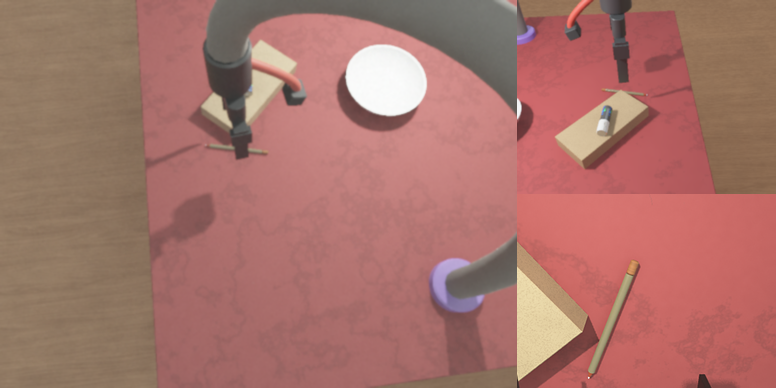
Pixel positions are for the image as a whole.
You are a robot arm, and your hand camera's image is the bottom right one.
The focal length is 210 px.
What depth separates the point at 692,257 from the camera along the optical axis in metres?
0.177

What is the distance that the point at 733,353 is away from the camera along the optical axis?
212 mm

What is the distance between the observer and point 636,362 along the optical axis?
0.665 feet

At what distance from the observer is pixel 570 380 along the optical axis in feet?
0.657

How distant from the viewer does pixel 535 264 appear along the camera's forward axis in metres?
0.157

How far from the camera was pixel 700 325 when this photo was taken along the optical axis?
19.8 cm

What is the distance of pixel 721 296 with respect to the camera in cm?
19.1

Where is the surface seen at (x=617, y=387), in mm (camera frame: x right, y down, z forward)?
(-29, 94, 209)

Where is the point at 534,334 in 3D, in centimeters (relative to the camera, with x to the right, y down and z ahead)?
(-8.2, 3.1, 14.8)

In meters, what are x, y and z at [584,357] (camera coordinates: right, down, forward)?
(-0.057, 0.062, 0.194)

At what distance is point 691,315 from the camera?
0.636 feet

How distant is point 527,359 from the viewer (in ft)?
0.506
